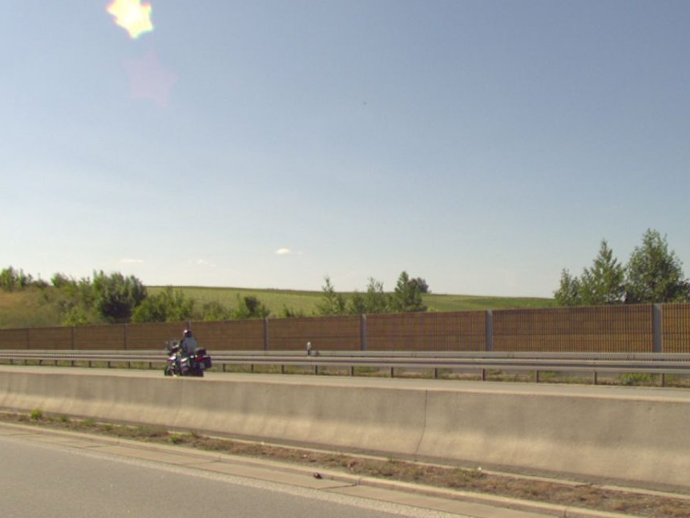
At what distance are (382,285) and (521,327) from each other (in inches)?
534

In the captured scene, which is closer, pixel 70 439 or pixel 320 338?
pixel 70 439

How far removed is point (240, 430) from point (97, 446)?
2346 mm

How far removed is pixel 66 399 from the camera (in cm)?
1531

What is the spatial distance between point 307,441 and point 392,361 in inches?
783

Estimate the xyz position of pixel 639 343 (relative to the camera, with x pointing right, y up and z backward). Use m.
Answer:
(8.68, -2.41, -22.87)

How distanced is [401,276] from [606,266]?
10057mm

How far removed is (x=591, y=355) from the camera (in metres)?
22.4

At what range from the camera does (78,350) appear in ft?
156

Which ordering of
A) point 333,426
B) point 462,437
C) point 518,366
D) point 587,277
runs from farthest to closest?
point 587,277, point 518,366, point 333,426, point 462,437

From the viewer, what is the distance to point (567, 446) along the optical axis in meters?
7.63

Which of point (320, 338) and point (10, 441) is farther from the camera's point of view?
point (320, 338)

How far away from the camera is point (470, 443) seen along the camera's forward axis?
8502 mm

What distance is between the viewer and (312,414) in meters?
10.4

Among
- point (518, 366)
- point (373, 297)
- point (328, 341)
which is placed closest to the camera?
point (518, 366)

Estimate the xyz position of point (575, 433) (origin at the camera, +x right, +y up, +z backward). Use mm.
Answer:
(2278, -1670, -7642)

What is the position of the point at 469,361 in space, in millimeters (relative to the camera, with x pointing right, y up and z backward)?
(4343, -3425, -27279)

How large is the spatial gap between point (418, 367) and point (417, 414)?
57.6ft

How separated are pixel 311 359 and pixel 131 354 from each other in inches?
637

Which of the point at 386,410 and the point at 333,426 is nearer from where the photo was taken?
the point at 386,410

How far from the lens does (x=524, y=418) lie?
26.5 ft

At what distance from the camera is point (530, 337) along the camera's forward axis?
25.6 meters

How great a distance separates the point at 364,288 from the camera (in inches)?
1533
